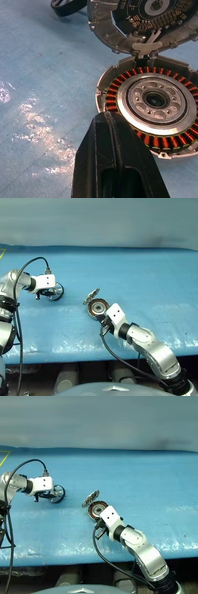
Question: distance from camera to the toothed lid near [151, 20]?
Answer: 0.130 m

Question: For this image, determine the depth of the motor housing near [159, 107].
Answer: 0.136 m

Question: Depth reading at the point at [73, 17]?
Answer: 0.265 m

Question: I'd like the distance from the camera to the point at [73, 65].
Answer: 0.203 m

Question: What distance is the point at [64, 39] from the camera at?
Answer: 0.233 m

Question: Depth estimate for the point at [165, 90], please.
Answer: 0.145 m

